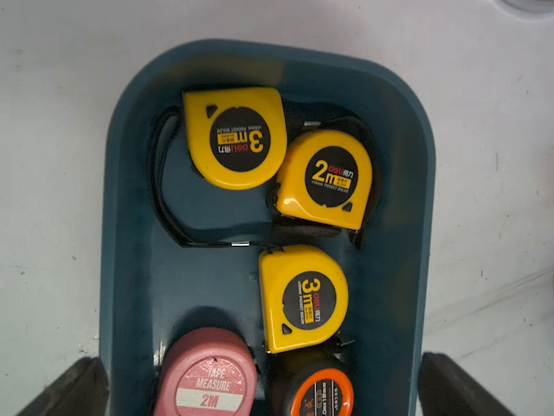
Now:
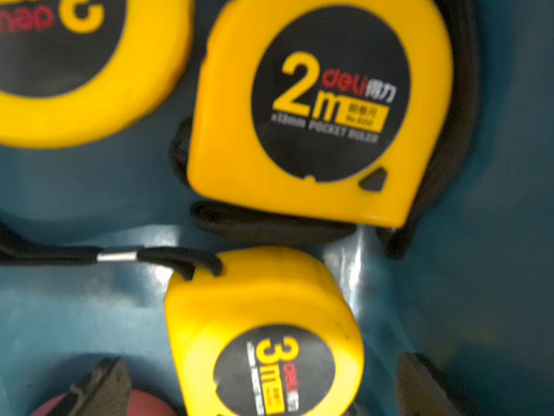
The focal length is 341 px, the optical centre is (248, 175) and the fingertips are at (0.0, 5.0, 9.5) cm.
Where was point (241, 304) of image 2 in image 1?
[295, 262]
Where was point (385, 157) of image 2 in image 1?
[351, 198]
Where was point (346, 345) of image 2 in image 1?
[340, 284]
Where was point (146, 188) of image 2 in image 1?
[248, 217]
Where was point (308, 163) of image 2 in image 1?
[324, 200]
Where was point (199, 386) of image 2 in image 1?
[275, 306]
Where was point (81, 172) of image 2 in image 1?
[222, 208]
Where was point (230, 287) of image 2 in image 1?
[290, 254]
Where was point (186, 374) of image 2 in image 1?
[269, 299]
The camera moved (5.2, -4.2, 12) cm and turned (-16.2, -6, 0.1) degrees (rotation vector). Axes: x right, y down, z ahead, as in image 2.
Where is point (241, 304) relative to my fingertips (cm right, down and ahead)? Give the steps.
Same point in image 1: (295, 262)
Lens distortion: small
With the camera's turn undone = (295, 262) rotated by (16.2, 6, -0.1) degrees = (330, 164)
Disparity in y = 164 - 304 = -140 px
Pixels from centre = 164 - 175 = -11 px
Depth = (focal length · move down - pixels from centre · move ahead) / disparity = (341 · (-4.2) - (-11) · 12) / (-140) = (-1432.2 - (-132)) / (-140) = -1300.2 / (-140) = 9.3 cm
Right of the camera ≈ -0.2 cm
Down from the camera ≈ 3.3 cm
From the fingertips = (right, down, depth) - fingertips = (-0.2, 3.3, 9.3) - (0.0, 5.0, 9.5) = (-0.2, -1.7, -0.2) cm
Between the fingers? maybe
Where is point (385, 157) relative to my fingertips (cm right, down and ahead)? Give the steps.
Same point in image 1: (351, 198)
Lens distortion: small, but non-square pixels can throw off triangulation
Depth by eye ≈ 7.8 cm
Right of the camera = (x - centre x) · depth / focal length = (385 - 248) · 7.8 / 341 = 3.1 cm
Down from the camera = (y - centre y) · depth / focal length = (157 - 175) · 7.8 / 341 = -0.4 cm
From the fingertips = (right, down, depth) - fingertips = (3.1, -0.4, 7.8) - (0.0, 5.0, 9.5) = (3.1, -5.4, -1.7) cm
Between the fingers? no
